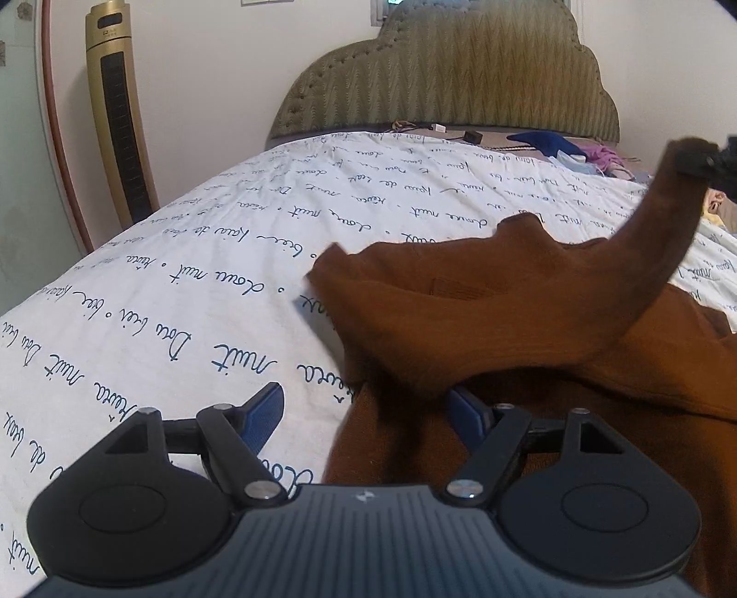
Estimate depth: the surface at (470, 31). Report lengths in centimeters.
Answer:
99.4 centimeters
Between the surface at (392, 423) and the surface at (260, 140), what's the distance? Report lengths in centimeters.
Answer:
112.6 centimeters
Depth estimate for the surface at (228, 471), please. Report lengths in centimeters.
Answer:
6.4 centimeters
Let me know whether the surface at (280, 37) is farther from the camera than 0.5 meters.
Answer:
Yes
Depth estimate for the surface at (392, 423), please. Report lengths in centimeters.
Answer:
17.9 centimeters
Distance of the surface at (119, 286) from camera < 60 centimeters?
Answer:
Yes
